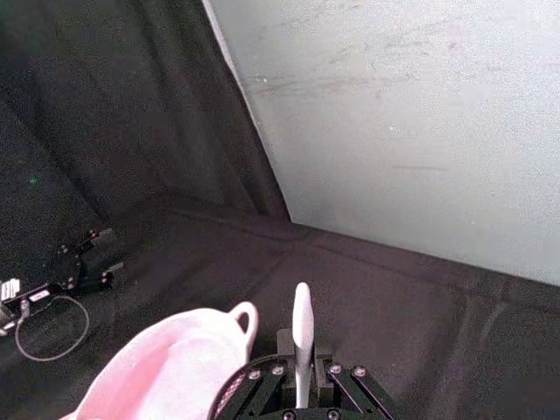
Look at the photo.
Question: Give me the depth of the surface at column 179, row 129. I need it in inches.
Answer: 35.7 inches

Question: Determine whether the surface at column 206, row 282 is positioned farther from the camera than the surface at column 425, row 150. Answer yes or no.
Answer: No

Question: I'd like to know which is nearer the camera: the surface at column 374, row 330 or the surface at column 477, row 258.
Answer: The surface at column 374, row 330

